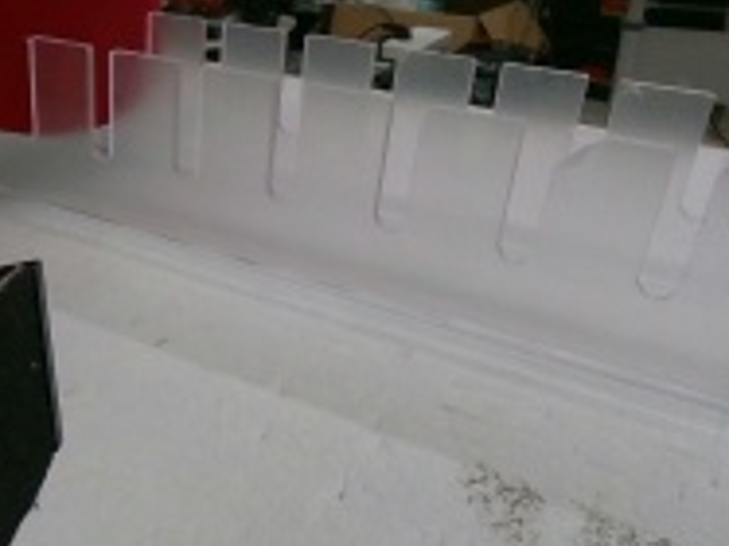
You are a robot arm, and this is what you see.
Input: Which of the rack at column 497, row 173 and the spot at pixel column 559, row 48 is the camera farther from?
Output: spot at pixel column 559, row 48
Input: Guess how far the spot at pixel column 438, row 165 is from the lens. Measure in inches. Digits only.
Output: 9.6
